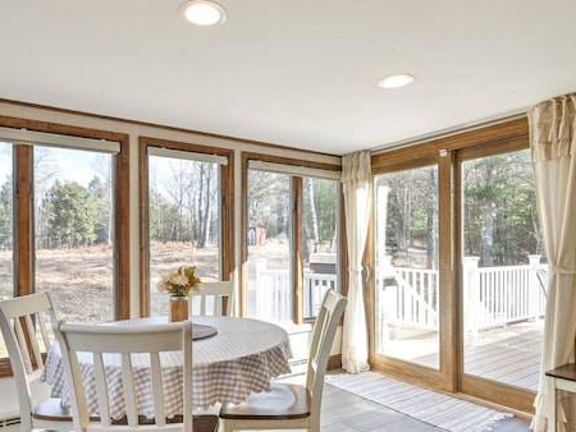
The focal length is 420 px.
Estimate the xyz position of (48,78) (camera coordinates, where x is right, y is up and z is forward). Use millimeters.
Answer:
(-1435, 815, 2485)

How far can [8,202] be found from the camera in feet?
9.27

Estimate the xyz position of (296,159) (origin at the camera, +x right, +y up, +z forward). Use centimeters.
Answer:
(7, 57, 439)

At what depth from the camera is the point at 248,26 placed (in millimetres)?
1969

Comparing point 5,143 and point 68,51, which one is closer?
point 68,51

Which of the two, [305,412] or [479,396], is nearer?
[305,412]

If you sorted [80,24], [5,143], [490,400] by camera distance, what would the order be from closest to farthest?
1. [80,24]
2. [5,143]
3. [490,400]

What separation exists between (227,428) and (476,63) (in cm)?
233

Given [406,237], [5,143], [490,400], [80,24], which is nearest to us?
[80,24]

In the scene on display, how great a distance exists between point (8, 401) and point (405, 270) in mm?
3523

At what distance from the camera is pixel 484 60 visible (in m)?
2.42

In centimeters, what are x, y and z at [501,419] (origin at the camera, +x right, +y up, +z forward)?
(158, -153, 313)

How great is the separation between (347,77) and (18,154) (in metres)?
2.29

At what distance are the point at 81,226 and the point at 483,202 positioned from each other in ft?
10.7

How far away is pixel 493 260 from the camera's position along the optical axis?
11.7 ft

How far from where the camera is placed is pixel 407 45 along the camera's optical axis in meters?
2.21

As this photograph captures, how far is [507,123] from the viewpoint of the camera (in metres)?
3.44

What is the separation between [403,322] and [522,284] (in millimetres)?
1209

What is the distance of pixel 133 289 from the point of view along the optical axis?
3.25 m

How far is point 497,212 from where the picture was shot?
141 inches

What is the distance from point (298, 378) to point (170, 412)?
273 cm

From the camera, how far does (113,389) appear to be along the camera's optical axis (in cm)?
155
